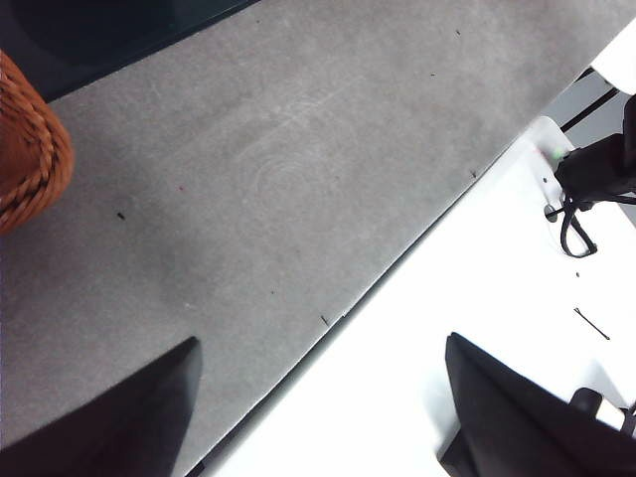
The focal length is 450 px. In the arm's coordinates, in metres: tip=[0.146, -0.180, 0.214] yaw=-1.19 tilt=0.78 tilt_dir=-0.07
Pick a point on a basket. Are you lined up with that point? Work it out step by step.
Basket: at (36, 151)
Where the gripper would land if lowered straight down: (208, 375)
Offset right in the image ≈ -0.104 m
Offset up in the image ≈ 0.104 m
Image right, in the arm's axes = (cos(yaw), sin(yaw)) = (cos(-1.19), sin(-1.19)) = (0.372, -0.928)
Image up, in the arm's axes = (-sin(yaw), cos(yaw)) = (0.928, 0.372)
Move = offset right · image right + offset up · image up = -0.104 · (0.372, -0.928) + 0.104 · (0.928, 0.372) = (0.058, 0.135) m
Goal = tip + move = (0.146, -0.180) + (0.058, 0.135) = (0.204, -0.045) m
Length of the move = √(0.058² + 0.135²) = 0.147 m
Lined up (within 0.02 m)? 0.147 ≥ 0.02, so no
